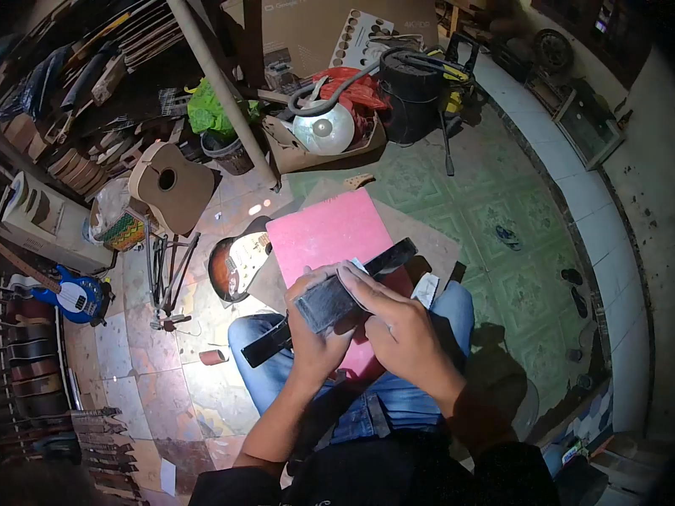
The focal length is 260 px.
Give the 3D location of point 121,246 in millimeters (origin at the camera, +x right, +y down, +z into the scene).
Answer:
(-1311, -55, 1173)

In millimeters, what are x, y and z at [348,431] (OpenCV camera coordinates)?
(27, 349, 421)

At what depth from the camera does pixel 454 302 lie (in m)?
0.601

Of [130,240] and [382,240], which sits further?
[130,240]

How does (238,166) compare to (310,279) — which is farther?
(238,166)

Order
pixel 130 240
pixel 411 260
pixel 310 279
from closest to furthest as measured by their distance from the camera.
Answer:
1. pixel 310 279
2. pixel 411 260
3. pixel 130 240

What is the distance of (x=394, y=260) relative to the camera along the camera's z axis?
46.0cm

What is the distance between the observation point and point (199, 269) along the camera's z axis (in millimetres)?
1179

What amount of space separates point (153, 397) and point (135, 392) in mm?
145

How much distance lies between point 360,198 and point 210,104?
2.896ft

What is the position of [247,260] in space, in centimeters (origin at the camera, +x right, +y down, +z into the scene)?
(-40.8, 3.3, 113.0)

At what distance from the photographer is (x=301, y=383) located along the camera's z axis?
11.43 inches

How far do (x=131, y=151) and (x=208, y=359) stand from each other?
1.193 metres

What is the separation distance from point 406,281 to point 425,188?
739 mm

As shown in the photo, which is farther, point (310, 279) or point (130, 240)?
point (130, 240)

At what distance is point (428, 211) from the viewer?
1.227 m

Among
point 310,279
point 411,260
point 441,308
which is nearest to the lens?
point 310,279

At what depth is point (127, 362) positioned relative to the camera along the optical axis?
101.0 cm

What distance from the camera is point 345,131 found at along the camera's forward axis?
44.35 inches

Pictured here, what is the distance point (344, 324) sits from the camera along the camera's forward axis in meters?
0.292

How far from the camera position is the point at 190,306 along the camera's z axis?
3.707ft

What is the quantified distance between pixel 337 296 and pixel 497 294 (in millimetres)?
1126

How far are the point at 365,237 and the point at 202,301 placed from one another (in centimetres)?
87.6
